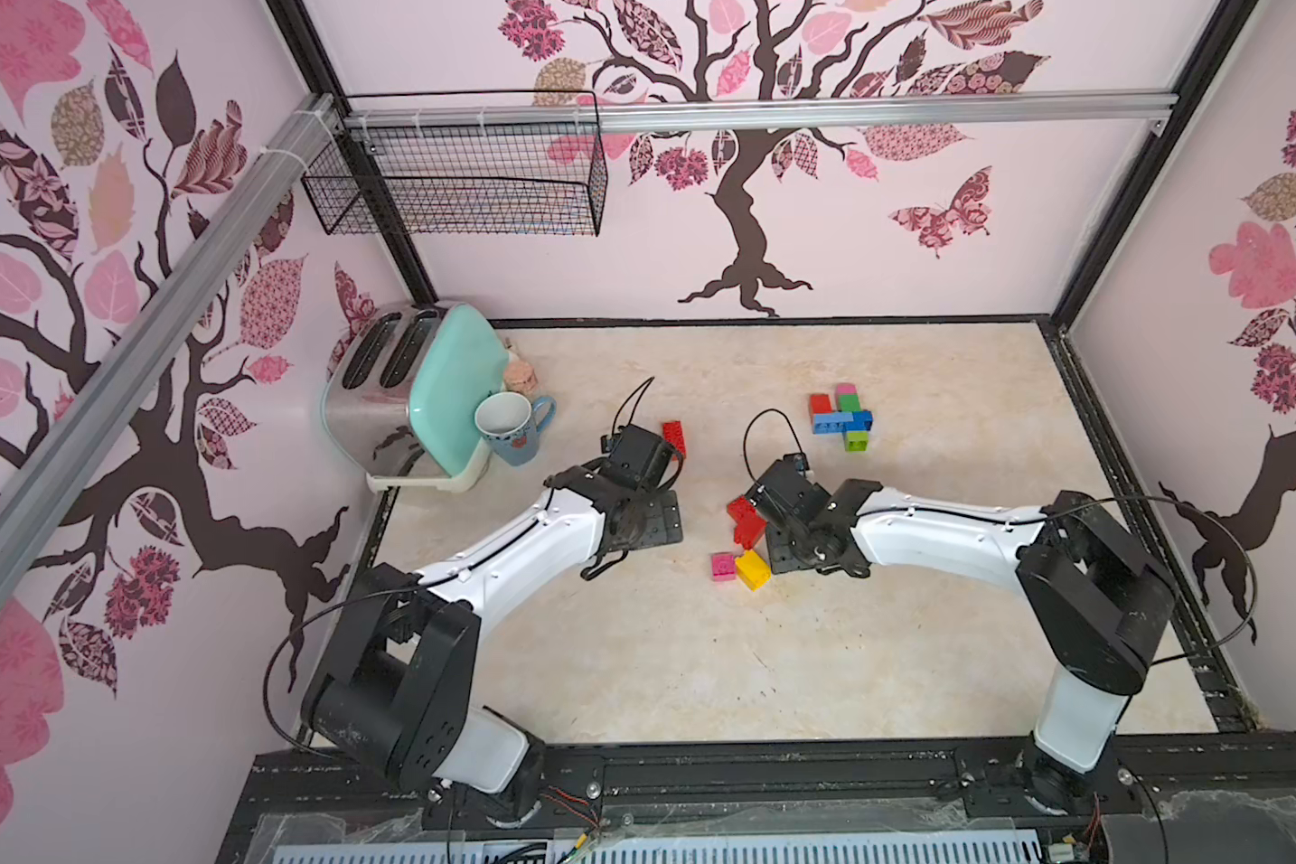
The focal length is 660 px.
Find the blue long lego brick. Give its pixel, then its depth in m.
(842, 421), 1.058 m
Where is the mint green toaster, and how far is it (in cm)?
(401, 392), 91.3 cm
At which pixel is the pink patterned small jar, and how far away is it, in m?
(519, 377), 1.010 m
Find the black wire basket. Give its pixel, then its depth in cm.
(535, 163), 95.8 cm
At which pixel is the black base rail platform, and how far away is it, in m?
(947, 795), 0.744 m
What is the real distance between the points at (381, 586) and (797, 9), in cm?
81.6
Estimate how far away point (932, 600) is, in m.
0.89
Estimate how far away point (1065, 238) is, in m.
1.18
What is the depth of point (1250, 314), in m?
0.84
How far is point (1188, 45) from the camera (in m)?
0.90
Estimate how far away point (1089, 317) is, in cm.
123.1
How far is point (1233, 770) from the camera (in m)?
0.77
